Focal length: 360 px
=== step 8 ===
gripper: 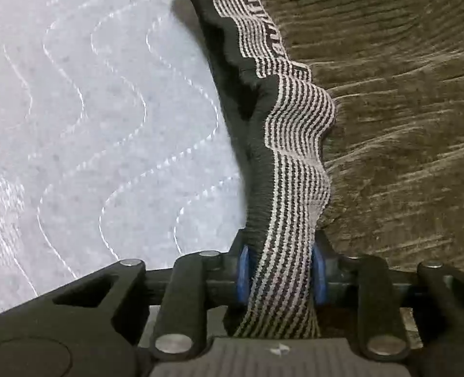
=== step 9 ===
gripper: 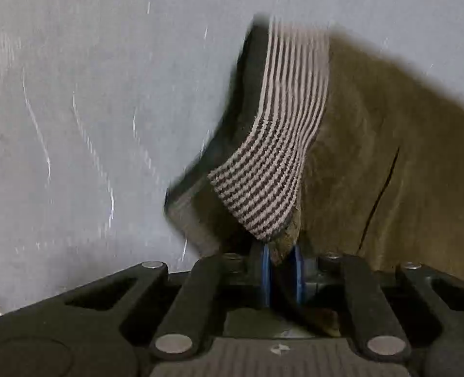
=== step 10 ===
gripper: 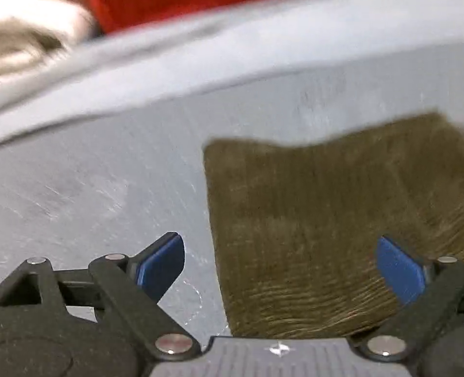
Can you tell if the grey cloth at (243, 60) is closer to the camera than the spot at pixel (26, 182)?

No.

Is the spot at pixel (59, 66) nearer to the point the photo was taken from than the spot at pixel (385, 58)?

No.

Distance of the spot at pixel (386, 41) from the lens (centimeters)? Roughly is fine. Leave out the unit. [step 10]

62

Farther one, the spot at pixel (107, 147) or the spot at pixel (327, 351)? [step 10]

spot at pixel (107, 147)

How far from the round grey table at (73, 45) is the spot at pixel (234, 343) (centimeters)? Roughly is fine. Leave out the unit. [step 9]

23

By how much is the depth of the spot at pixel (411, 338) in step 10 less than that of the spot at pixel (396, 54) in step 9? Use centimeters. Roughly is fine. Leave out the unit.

20

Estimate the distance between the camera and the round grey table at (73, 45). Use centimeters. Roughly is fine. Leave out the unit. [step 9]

22

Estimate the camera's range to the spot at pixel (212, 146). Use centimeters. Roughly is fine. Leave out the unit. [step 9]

22

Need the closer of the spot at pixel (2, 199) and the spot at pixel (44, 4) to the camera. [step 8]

spot at pixel (2, 199)

